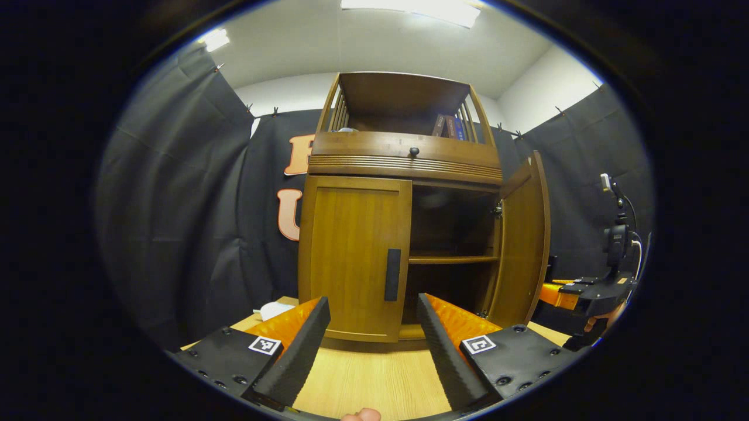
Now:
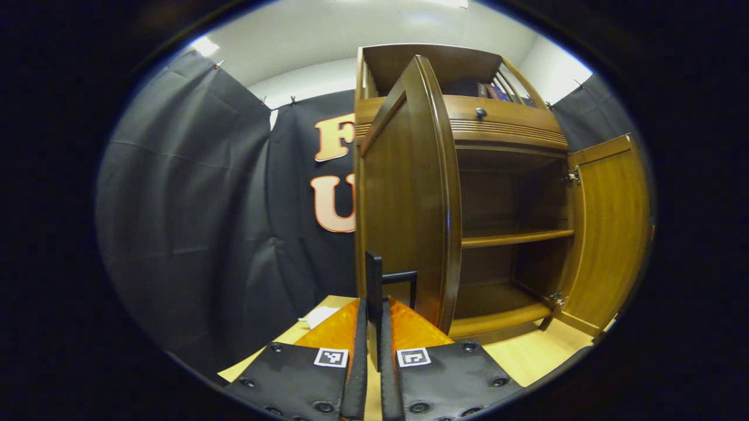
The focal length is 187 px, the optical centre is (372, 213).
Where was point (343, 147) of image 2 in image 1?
[308, 165]
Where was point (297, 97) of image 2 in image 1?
[279, 108]
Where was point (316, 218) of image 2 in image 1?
[278, 226]
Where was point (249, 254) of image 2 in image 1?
[216, 251]
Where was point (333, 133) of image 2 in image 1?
[304, 150]
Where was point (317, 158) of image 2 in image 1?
[286, 171]
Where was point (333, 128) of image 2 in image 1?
[305, 145]
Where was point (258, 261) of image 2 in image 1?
[223, 258]
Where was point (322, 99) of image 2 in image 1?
[300, 114]
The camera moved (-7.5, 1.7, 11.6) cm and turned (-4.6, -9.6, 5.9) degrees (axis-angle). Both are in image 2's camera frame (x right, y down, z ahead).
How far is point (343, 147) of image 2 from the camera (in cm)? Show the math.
Match in image 1: (308, 165)
Lens distortion: too large to triangulate
Estimated depth: about 89.7 cm
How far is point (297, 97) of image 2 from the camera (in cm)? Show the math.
Match in image 1: (279, 108)
Lens distortion: too large to triangulate
Estimated depth: about 109.1 cm
